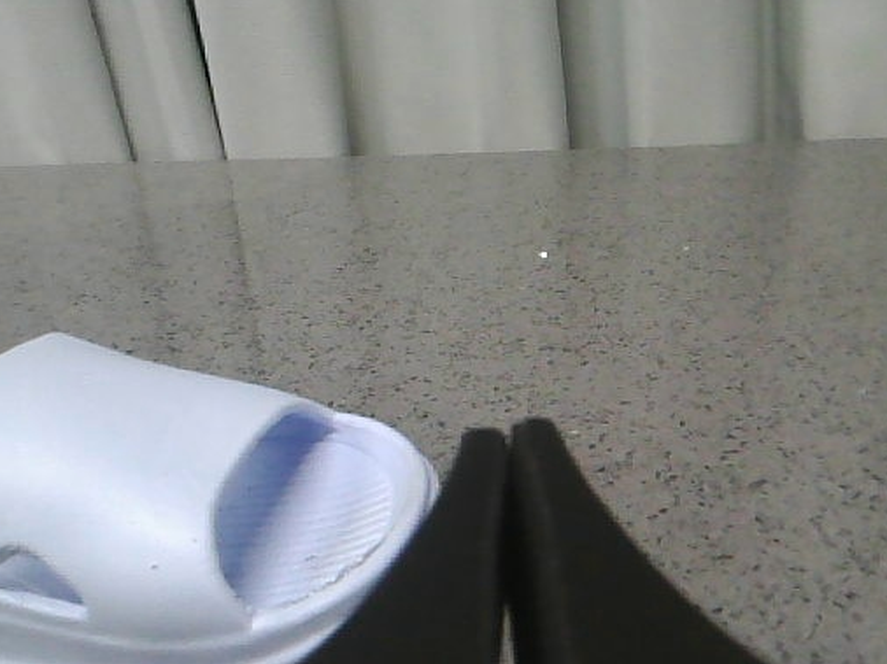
fingers -> the slipper at (139,519): lateral, vertical, depth in centimeters? Roughly is fine. Left by 9 cm, down by 6 cm and forward by 7 cm.
